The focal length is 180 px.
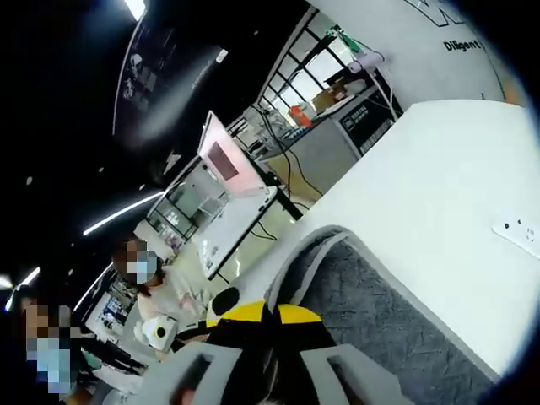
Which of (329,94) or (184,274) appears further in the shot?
(329,94)

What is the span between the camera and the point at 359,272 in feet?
0.482

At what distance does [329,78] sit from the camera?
2.524m

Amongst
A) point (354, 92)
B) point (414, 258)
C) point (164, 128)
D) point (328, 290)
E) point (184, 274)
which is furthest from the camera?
point (354, 92)

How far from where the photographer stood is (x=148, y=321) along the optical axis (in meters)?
0.260

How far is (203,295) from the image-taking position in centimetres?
83.8

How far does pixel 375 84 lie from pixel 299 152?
1400mm

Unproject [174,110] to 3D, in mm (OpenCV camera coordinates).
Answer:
(-252, -279, 349)

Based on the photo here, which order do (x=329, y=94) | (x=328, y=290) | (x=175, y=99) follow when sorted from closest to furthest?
1. (x=328, y=290)
2. (x=175, y=99)
3. (x=329, y=94)

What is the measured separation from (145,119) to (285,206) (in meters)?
0.573

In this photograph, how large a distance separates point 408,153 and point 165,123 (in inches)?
26.73

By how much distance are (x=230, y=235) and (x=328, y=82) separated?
3701mm

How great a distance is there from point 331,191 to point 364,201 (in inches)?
5.91

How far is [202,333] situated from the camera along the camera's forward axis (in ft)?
1.012

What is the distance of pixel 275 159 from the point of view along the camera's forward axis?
185.8cm

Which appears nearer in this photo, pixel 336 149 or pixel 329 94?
pixel 336 149

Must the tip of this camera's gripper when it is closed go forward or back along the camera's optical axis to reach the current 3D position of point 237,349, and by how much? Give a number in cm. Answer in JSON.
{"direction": "back", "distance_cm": 7.2}

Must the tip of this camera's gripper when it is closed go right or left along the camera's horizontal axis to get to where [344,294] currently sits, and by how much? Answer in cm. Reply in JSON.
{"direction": "right", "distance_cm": 5.8}

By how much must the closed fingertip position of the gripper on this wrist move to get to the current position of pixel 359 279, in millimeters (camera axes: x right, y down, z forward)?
(71, 4, 18)

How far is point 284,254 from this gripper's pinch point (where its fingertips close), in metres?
0.334

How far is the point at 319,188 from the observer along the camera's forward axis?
1.863 metres

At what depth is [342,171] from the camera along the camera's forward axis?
1834 millimetres

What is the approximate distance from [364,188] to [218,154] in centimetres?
41.2

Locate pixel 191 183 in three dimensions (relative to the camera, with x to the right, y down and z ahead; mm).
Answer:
(-2788, -1167, 5667)

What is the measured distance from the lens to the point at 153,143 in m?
0.455

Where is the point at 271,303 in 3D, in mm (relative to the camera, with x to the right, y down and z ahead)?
(0, 56, 106)

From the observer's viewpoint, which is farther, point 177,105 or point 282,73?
point 282,73
